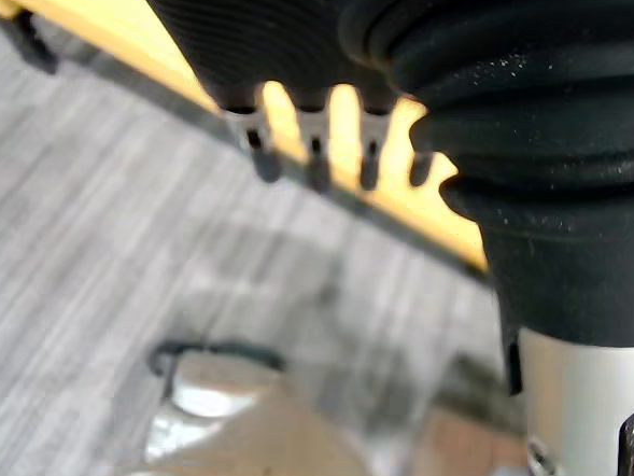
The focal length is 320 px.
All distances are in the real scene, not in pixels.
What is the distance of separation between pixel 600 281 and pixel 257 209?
20.94 inches

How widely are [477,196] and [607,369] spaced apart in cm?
5.0

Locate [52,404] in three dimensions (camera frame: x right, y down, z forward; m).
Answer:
(-0.351, 0.221, 0.435)

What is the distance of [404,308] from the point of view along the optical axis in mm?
594

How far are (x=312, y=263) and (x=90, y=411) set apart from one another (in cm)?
37.6

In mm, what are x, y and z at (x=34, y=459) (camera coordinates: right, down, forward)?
(-362, 285, 414)

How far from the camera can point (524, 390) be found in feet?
0.30

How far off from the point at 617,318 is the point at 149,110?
2.104 ft

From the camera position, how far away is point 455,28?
0.182 ft

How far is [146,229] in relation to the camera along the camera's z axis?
515 millimetres

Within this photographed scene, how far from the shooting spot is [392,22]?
0.211 feet

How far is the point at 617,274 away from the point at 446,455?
1.741 feet

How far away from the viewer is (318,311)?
1.801ft

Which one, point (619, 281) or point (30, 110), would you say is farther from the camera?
point (30, 110)

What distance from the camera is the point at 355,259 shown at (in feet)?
1.94

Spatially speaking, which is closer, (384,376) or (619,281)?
(619,281)

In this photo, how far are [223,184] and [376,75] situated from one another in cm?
49.8

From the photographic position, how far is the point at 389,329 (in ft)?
1.89

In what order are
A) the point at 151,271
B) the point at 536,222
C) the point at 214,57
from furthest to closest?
the point at 151,271 → the point at 214,57 → the point at 536,222

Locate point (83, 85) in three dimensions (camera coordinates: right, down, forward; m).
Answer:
(-0.371, -0.241, 0.544)

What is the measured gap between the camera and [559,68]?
0.05 meters

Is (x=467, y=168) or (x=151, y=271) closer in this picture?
(x=467, y=168)

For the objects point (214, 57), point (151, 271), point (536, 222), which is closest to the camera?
point (536, 222)
